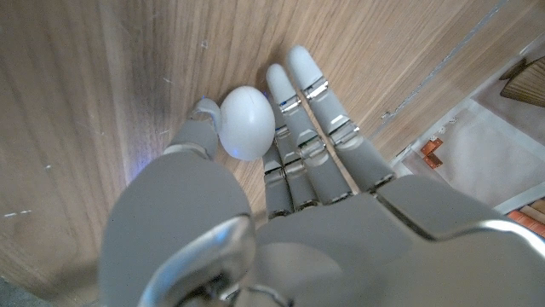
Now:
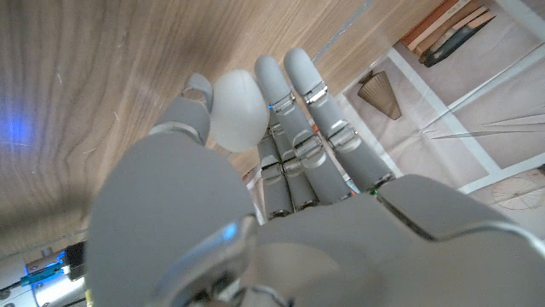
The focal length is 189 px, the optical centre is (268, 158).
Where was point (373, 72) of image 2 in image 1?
[527, 61]
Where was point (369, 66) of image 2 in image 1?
[517, 53]
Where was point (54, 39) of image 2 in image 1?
[218, 86]
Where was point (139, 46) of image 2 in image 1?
hidden
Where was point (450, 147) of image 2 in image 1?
out of view
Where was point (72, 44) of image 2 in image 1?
[229, 88]
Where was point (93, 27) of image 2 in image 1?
[246, 68]
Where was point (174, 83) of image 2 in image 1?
hidden
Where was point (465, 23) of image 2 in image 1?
out of view
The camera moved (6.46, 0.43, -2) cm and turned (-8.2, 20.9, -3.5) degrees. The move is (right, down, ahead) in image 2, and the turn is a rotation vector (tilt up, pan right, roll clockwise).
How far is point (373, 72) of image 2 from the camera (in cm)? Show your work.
Match in image 1: (527, 61)
Lens distortion: small, but non-square pixels can throw off triangulation
Estimated depth ≈ 50.1 cm
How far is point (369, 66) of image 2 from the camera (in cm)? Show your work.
Match in image 1: (517, 53)
Lens distortion: small, but non-square pixels can throw off triangulation
Estimated depth ≈ 50.3 cm
